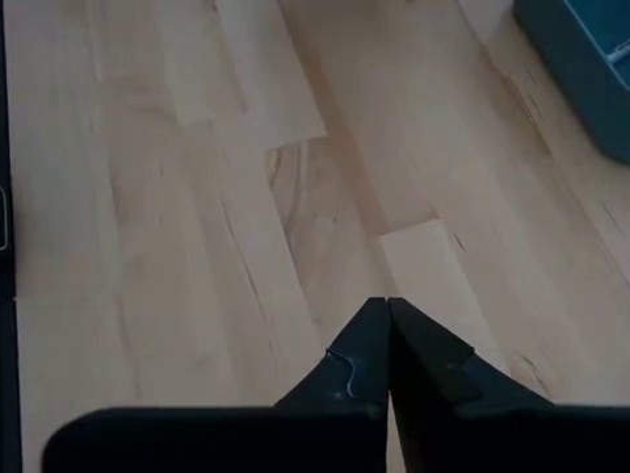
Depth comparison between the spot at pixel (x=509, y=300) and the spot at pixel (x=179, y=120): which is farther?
The spot at pixel (x=179, y=120).
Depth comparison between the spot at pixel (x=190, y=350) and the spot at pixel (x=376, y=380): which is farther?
The spot at pixel (x=190, y=350).
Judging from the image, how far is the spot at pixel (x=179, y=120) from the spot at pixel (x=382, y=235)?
Approximately 15.5 cm.
